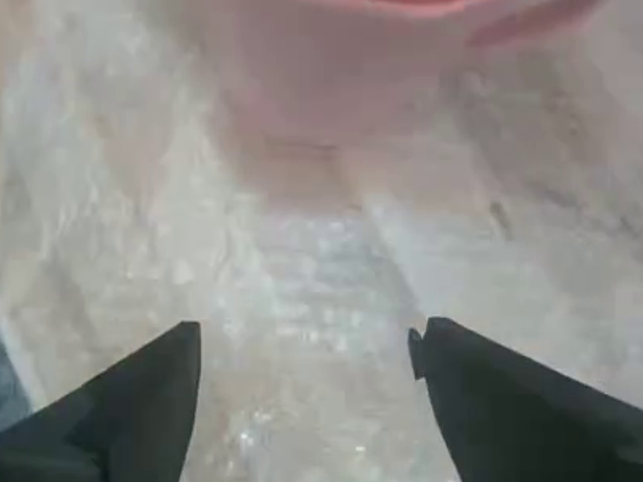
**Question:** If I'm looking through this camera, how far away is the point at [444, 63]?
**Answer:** The camera is 0.226m from the point at [444, 63].

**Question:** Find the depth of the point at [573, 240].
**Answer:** About 0.221m.

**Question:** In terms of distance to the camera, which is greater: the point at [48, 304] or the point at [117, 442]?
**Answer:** That would be the point at [48, 304].

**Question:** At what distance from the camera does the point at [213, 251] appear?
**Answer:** About 0.191m from the camera.

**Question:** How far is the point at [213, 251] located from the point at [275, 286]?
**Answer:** Estimated: 0.027m.

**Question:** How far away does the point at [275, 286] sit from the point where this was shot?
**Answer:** 0.193m.

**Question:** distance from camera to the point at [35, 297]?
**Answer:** Roughly 0.175m.

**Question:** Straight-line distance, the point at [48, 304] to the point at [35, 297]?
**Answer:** 0.005m or so.

